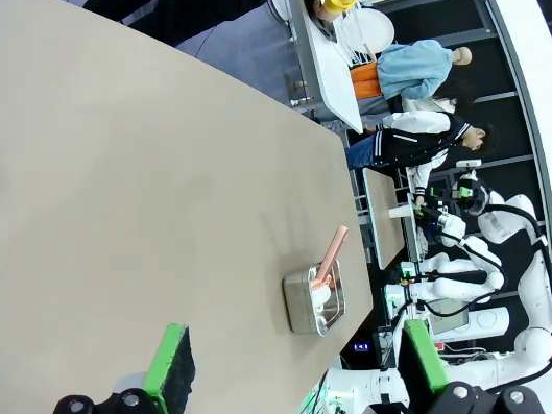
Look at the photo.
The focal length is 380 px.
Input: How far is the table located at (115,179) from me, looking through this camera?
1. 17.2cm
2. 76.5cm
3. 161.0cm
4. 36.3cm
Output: 4.
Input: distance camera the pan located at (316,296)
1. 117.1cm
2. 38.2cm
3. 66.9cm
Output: 3.
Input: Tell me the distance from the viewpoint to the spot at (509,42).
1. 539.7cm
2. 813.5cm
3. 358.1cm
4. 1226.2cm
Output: 3.
